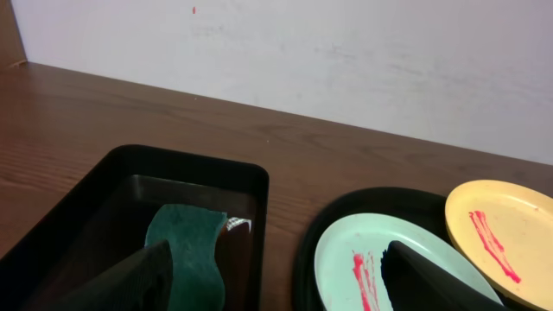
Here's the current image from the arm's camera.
How far back from the lens is the green sponge?
26.5 centimeters.
tcp to the plate at pixel x=498, y=212 along the approach axis, how far
23.8 centimeters.
To center the gripper on the small rectangular black tray at pixel x=89, y=233, go left or right?
Left.
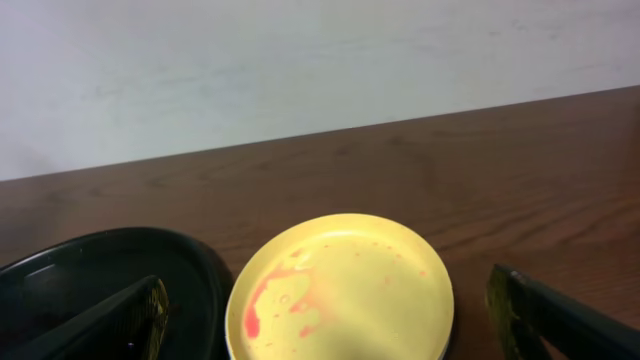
How far back from the lens is the plate at pixel x=343, y=294?
28.8 centimeters.
To center the gripper on the plate at pixel x=343, y=294, go left or right?
Right.
